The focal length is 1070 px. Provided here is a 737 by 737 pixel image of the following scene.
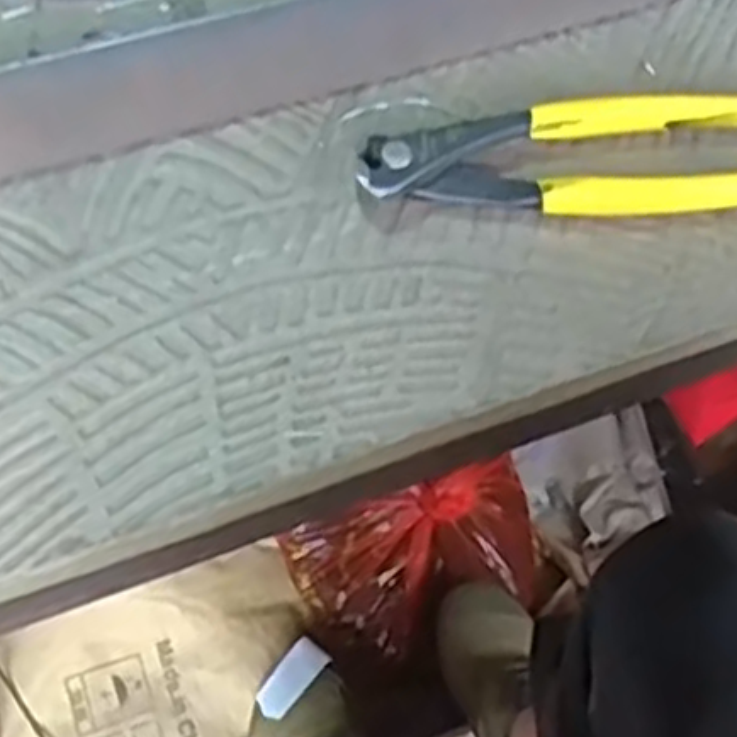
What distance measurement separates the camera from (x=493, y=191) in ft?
1.18

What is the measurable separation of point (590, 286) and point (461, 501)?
2.193 ft

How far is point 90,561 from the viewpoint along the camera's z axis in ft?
1.02

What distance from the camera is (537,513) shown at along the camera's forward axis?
1.12m

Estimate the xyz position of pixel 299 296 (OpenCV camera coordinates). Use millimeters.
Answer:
(-21, -23, 346)

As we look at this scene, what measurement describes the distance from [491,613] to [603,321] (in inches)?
24.21

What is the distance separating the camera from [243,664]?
97.3 cm

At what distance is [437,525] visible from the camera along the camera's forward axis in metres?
1.00

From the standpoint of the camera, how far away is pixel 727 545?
0.48 metres

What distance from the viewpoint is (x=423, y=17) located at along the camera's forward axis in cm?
39.7

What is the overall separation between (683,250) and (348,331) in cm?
11.5

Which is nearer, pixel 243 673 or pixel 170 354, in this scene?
pixel 170 354

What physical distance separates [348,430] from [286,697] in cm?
63.5

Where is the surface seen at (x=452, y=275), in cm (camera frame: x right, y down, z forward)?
(2.8, -3.1, 35.0)

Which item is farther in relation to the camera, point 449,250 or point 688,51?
point 688,51

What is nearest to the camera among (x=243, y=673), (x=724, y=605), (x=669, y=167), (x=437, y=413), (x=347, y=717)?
(x=437, y=413)

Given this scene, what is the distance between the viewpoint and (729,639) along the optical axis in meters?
0.45

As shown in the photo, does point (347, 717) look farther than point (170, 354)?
Yes

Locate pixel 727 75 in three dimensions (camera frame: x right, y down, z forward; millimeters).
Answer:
(137, -111, 393)

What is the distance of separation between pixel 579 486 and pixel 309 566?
1.051ft

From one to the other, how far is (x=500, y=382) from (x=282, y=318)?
0.236ft

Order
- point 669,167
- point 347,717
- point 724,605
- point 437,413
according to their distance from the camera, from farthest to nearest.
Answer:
point 347,717 > point 724,605 > point 669,167 > point 437,413

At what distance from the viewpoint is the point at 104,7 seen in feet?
1.38
